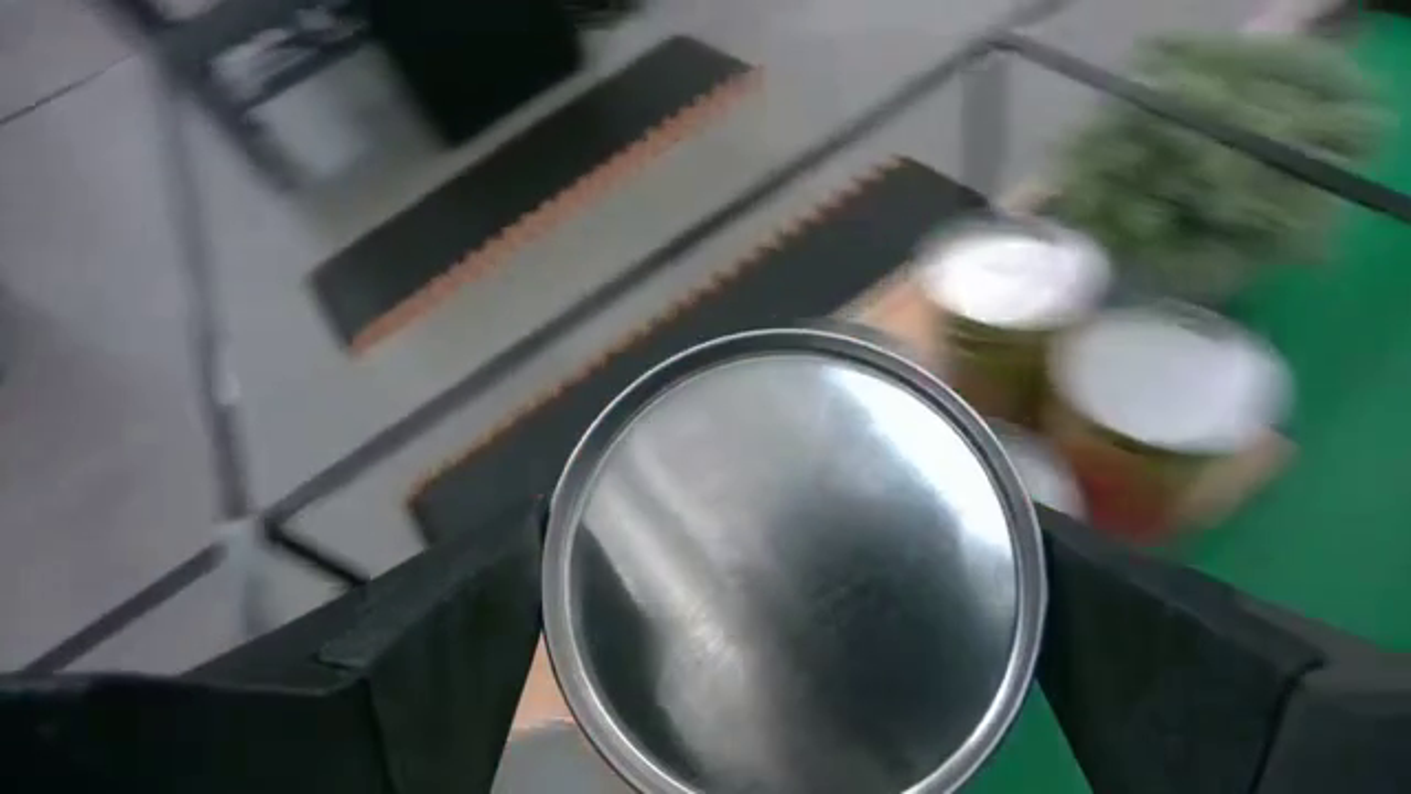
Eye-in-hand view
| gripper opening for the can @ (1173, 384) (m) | 0.078 |
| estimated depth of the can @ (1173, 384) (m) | 0.258 |
